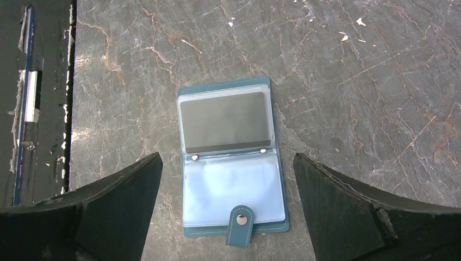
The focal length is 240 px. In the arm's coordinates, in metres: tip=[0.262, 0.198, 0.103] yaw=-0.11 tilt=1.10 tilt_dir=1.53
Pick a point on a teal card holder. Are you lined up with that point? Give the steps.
Teal card holder: at (232, 174)
Where the gripper would land if lowered vertically: (238, 166)
Error right in the picture ≈ -0.006 m
Error up in the picture ≈ -0.008 m
Picture right, in the arm's axes = (cos(yaw), sin(yaw)) = (cos(-0.11), sin(-0.11)) = (0.994, -0.110)
Picture up, in the arm's axes = (-sin(yaw), cos(yaw)) = (0.110, 0.994)
Move = error right × picture right + error up × picture up = -0.006 × (0.994, -0.110) + (-0.008) × (0.110, 0.994) = (-0.007, -0.007) m
Goal = tip + move = (0.262, 0.198) + (-0.007, -0.007) = (0.255, 0.191) m
Distance to move = √((-0.007)² + (-0.007)²) = 0.010 m
Lined up (within 0.02 m)? 0.010 < 0.02, so yes
